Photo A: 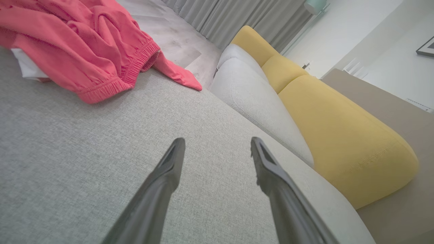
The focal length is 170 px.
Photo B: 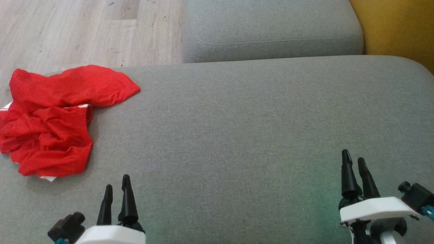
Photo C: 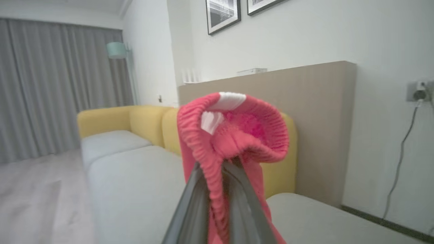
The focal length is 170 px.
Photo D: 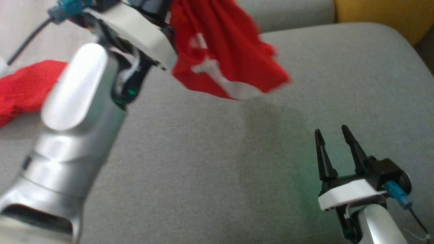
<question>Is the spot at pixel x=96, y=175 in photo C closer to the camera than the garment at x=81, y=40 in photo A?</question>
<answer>No</answer>
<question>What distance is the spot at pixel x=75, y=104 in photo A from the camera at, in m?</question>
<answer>0.174</answer>
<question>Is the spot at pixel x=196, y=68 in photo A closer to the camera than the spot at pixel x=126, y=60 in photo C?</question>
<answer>Yes</answer>
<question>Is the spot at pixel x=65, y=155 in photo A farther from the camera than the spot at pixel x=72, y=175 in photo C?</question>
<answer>No</answer>
